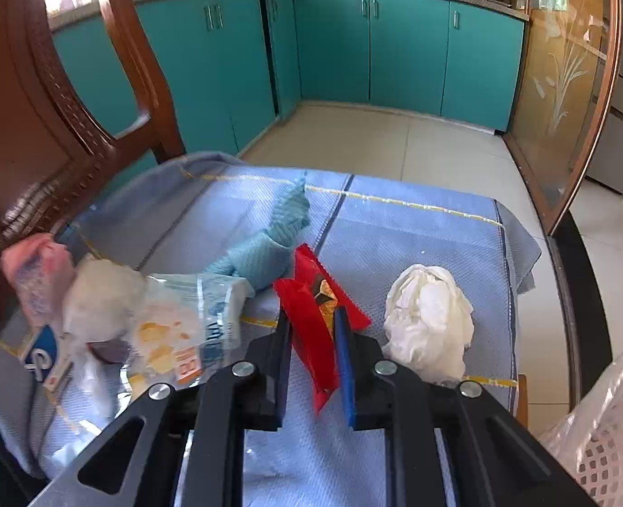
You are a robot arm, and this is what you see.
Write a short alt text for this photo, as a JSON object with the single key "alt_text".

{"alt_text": "A black two-fingered gripper reaches toward a red wrapper among crumpled litter on a chair covered with blue fabric."}

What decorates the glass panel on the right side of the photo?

It has a pale plant-like design with leaves and stems.

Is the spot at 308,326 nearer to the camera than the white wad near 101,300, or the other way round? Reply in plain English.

The spot at 308,326.

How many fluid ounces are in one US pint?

There are 16 US fluid ounces in one US pint.

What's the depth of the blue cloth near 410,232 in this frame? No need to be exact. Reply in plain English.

0.23 m or so.

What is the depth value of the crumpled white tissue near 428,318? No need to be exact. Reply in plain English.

Close to 0.13 m.

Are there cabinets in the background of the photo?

Yes, there are teal cabinets along the back of the room.

